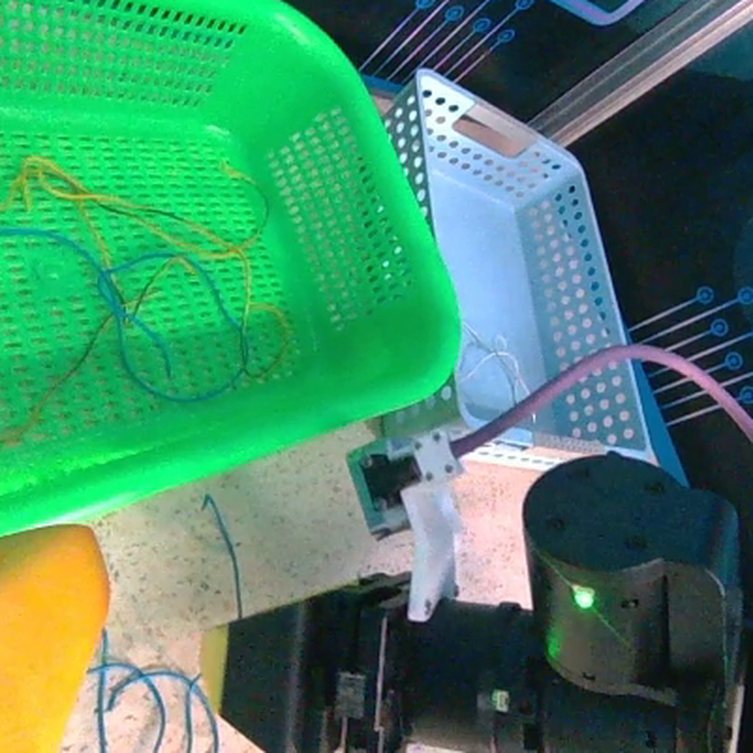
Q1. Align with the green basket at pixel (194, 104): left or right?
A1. Left

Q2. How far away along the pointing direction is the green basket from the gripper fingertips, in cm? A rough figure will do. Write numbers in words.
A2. Forty-one centimetres

